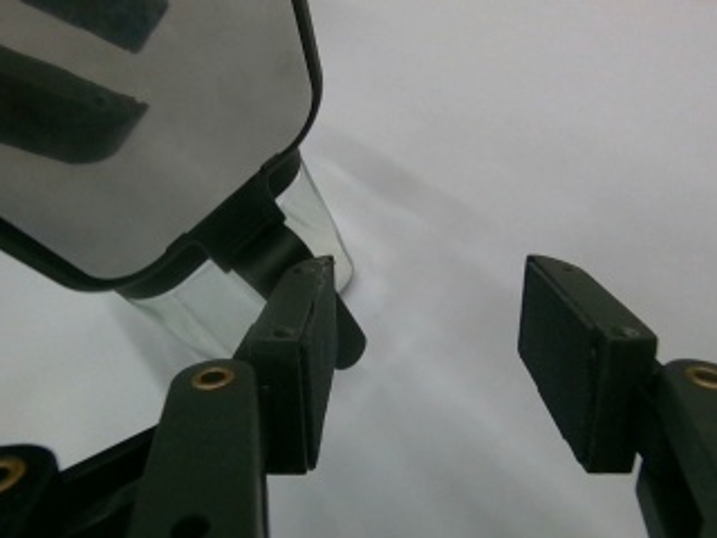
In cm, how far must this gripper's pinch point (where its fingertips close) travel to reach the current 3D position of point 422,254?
9.9

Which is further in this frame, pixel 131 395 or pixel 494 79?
pixel 494 79

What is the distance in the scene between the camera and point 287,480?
172 millimetres

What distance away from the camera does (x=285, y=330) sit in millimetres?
73

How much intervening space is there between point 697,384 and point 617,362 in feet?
0.035

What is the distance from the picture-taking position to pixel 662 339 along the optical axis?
0.529 ft

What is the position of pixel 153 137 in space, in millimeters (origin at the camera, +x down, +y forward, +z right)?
(-25, 94, -38)

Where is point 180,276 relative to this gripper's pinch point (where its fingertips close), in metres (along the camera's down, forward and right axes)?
(-0.004, 0.030, -0.066)

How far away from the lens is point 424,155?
24.3cm

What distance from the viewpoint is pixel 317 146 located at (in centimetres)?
26.9

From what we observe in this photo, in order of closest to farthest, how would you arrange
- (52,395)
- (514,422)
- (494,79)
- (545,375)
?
(545,375) < (514,422) < (52,395) < (494,79)

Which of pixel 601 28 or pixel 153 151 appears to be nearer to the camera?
pixel 153 151

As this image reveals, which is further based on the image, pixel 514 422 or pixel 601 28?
pixel 601 28

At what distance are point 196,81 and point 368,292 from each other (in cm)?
12.7

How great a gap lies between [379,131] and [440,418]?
158mm

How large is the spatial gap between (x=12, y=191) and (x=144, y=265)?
0.035 metres

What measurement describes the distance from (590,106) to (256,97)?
189 millimetres

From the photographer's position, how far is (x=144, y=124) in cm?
9.1

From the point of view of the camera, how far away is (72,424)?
210 mm

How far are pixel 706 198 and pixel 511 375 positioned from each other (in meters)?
0.109

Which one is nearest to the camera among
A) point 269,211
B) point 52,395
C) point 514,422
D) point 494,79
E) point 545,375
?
point 545,375

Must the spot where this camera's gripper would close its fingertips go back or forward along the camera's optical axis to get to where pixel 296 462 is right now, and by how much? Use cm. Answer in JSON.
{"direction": "back", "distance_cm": 3.9}

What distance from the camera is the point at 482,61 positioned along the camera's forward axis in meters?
0.272

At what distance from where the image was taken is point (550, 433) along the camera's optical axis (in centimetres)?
15.6

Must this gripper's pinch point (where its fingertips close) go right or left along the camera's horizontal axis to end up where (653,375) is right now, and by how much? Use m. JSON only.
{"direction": "right", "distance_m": 0.028}

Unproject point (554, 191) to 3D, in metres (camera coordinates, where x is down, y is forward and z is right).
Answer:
(-0.034, 0.209, 0.086)

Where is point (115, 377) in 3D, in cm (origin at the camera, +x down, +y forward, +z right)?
(4.7, 21.8, -10.5)
